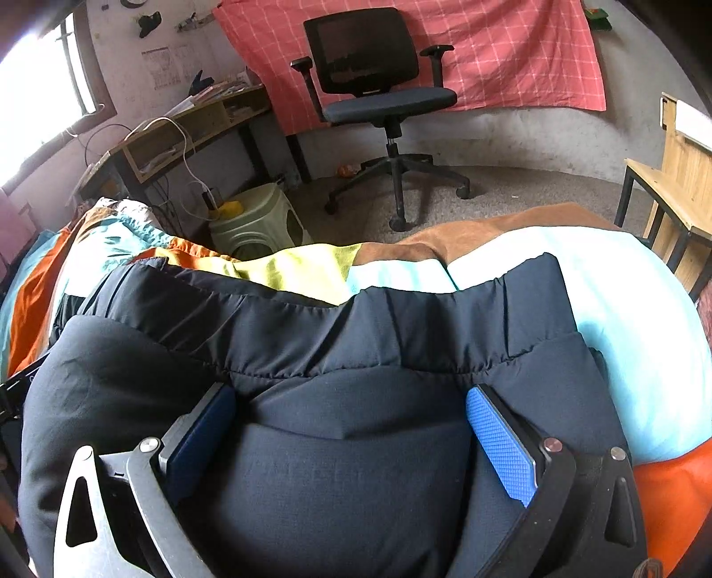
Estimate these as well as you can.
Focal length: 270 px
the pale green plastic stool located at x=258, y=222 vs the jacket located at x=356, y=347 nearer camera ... The jacket.
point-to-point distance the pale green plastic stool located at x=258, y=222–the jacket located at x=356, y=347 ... 71 cm.
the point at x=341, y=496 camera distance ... 8 cm.
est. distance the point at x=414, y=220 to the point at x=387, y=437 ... 107 cm.
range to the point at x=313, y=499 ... 8 cm.
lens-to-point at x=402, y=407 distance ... 10 cm.
